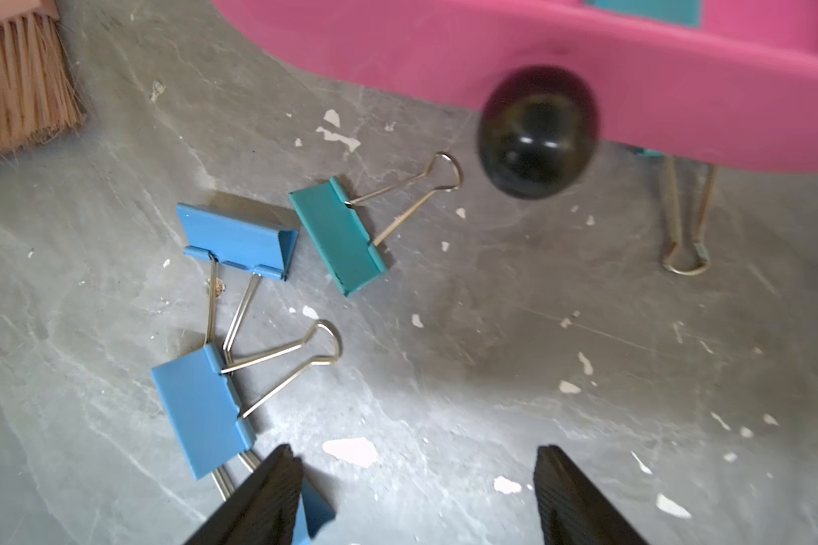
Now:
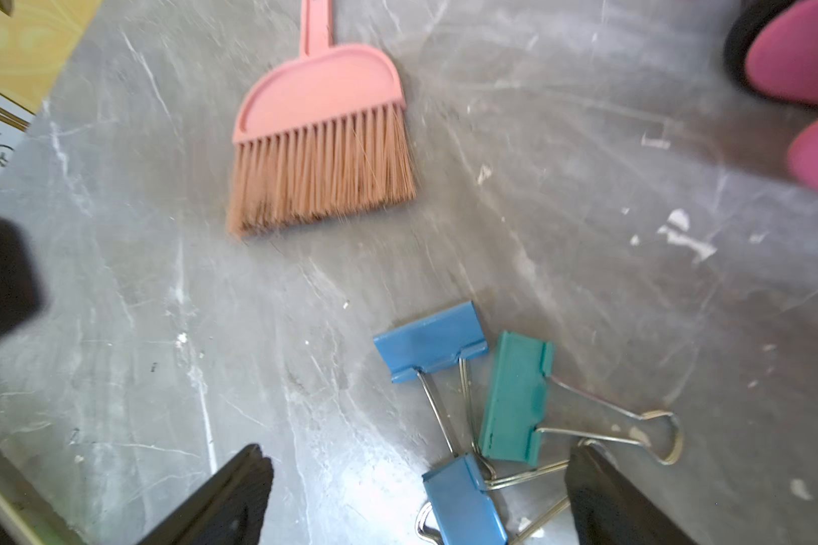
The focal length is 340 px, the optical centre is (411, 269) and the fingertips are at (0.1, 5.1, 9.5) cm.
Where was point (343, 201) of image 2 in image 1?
out of view
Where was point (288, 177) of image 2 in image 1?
out of view
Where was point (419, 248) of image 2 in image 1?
[100, 180]
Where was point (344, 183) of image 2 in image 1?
out of view
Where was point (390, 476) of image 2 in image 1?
[105, 405]
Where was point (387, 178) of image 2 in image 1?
[36, 105]
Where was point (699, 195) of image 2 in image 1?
[347, 93]
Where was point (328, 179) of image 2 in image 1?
out of view
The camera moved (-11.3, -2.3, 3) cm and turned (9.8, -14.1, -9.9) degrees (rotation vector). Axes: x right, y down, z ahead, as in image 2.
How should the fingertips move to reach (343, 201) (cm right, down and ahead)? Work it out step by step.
Same point in image 1: out of view, so can't triangulate
Estimated depth ~ 19.6 cm
Right of the camera ~ -3.9 cm
Down from the camera ~ -3.7 cm
From the fingertips = (right, down, depth) - fingertips = (-3.9, -3.7, 19.6) - (0.1, 5.1, 9.5) = (-4.0, -8.8, 10.1) cm
Is that point where the fingertips would close? no
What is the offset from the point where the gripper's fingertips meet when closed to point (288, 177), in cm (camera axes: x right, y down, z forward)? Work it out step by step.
Same point in image 1: out of view, so can't triangulate
Estimated depth ~ 21.2 cm
Right of the camera ~ -7.7 cm
Down from the camera ~ -5.4 cm
From the fingertips = (right, down, depth) - fingertips = (-7.7, -5.4, 21.2) - (0.1, 5.1, 9.5) = (-7.8, -10.5, 11.7) cm
Is that point where the fingertips would close? no
